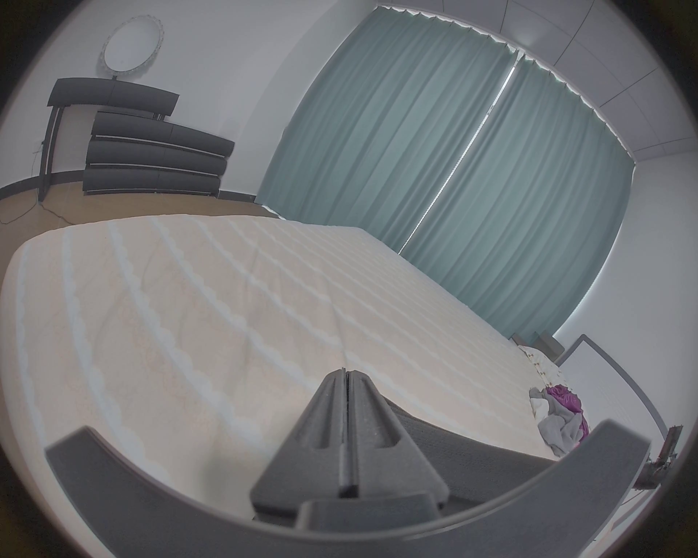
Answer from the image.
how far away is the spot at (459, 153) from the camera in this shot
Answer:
118.8 centimetres
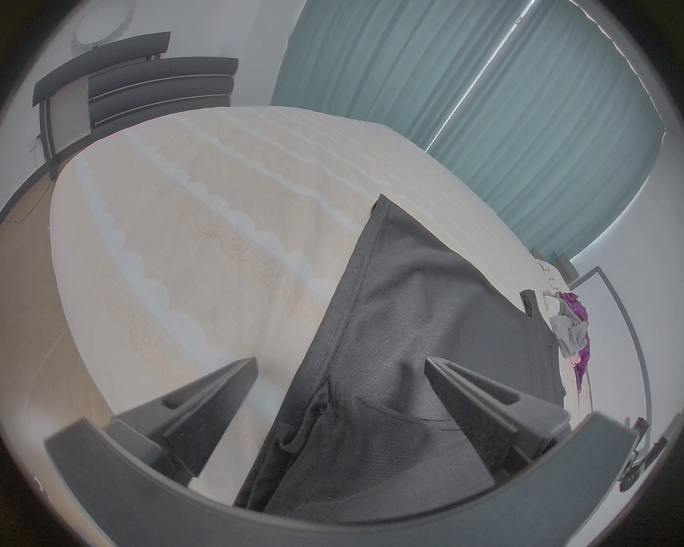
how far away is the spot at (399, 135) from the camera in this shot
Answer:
87.6 centimetres
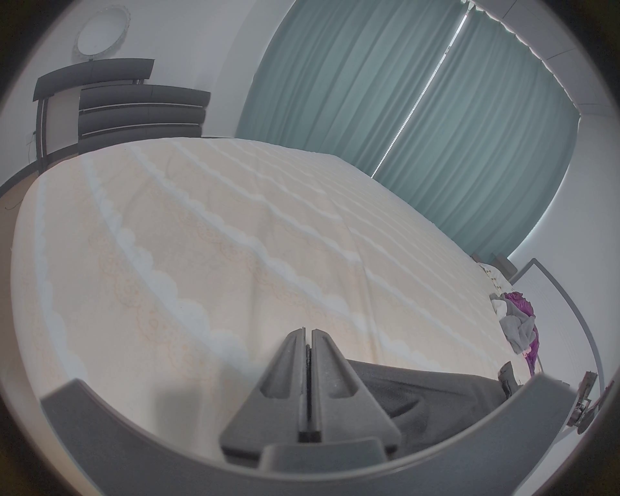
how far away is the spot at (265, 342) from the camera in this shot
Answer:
9.3 centimetres
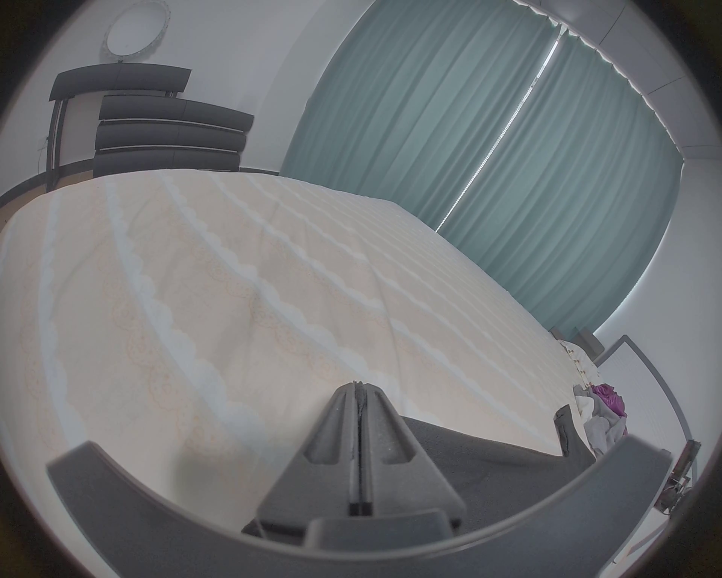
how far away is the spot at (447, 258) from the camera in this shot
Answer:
60.7 centimetres
